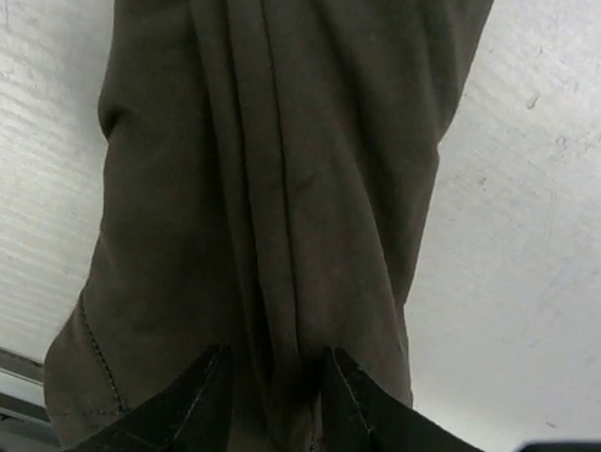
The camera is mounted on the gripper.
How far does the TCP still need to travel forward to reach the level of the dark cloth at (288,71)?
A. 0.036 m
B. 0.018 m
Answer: A.
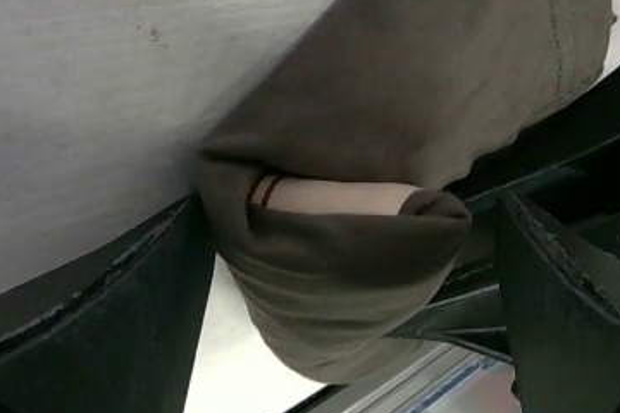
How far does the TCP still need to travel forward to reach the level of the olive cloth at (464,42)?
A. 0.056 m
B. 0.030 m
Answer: B.
